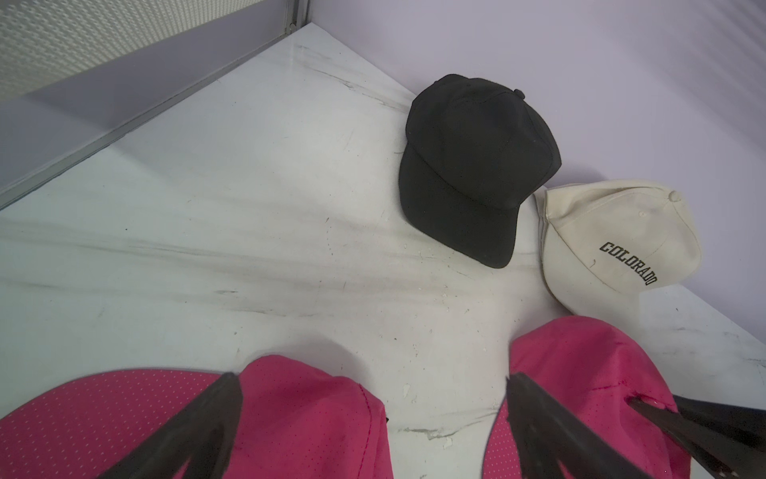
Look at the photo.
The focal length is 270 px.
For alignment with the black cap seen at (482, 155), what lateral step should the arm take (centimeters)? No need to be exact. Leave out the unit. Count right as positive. 12
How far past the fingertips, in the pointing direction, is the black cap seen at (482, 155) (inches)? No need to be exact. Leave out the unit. 10
